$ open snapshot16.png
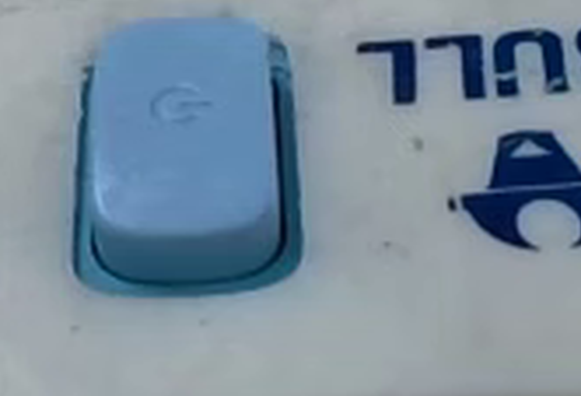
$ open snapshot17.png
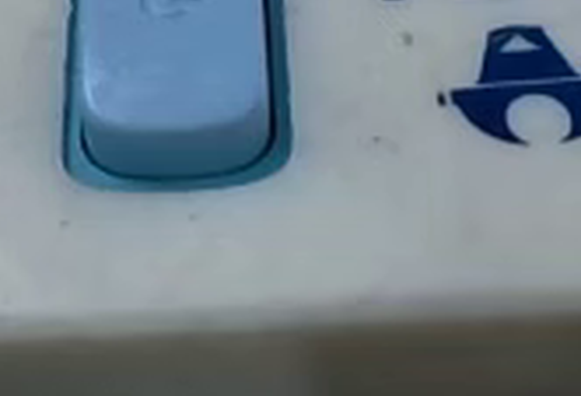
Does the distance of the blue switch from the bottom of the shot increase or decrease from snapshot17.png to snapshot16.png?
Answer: decrease
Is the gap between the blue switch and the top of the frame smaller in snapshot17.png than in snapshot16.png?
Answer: yes
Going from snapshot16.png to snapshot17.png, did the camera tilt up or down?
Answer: down
